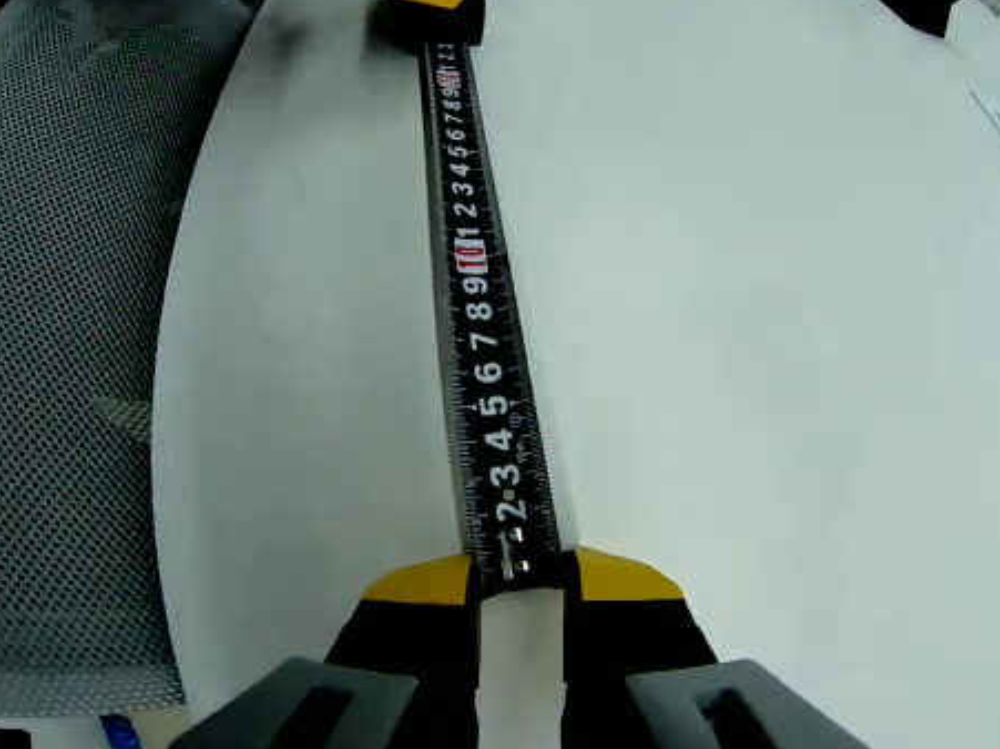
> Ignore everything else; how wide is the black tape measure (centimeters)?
Around 2.3 centimeters across.
